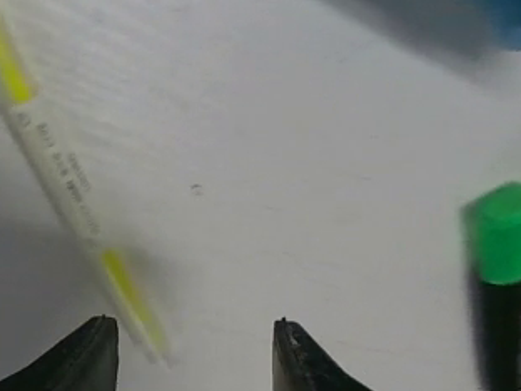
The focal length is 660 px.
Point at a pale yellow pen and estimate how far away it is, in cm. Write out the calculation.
Position in the image: (25, 111)
Endpoints: (9, 126), (49, 104)
Size in pixels = √((49 - 9)² + (126 - 104)²) = 46 px
Real size ≈ 1.2 cm
Distance from the camera = focal length · real size / size in pixels = 660 · 1.2 / 46 = 17.2 cm
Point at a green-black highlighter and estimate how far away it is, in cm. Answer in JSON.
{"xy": [508, 216], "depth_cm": 23.2}
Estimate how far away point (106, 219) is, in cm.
19.3
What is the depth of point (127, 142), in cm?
18.5
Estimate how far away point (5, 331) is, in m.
0.200
